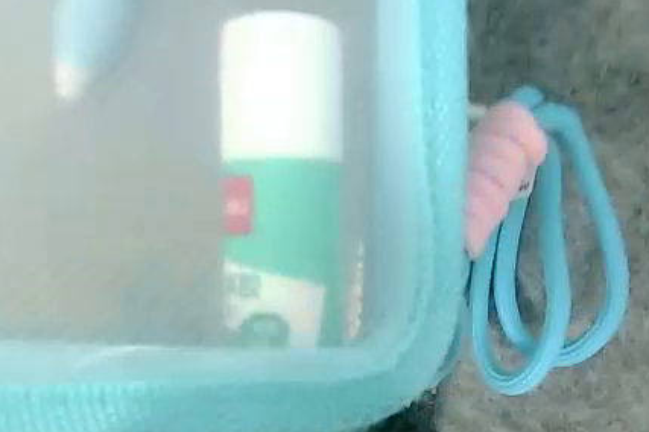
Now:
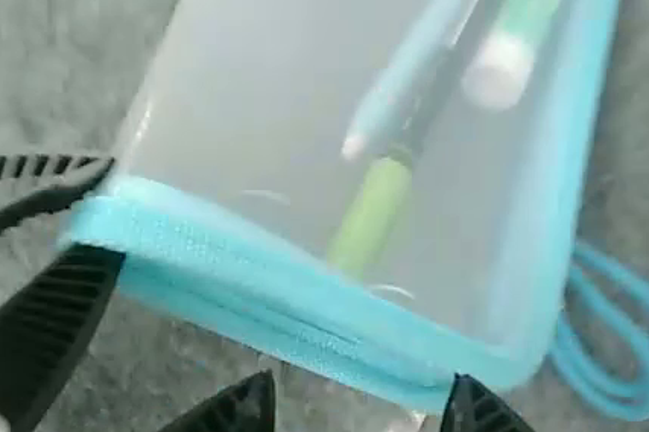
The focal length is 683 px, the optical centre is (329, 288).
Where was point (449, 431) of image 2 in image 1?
on the gripper
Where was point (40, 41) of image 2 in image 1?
out of view
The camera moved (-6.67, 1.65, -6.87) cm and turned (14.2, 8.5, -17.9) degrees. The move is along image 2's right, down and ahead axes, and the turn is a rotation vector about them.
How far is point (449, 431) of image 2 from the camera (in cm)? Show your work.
Match in image 1: it moves with the camera, so can't triangulate
Estimated depth ≈ 12.3 cm
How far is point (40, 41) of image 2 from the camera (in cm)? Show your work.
Match in image 1: out of view, so can't triangulate
Estimated depth ≈ 23.7 cm
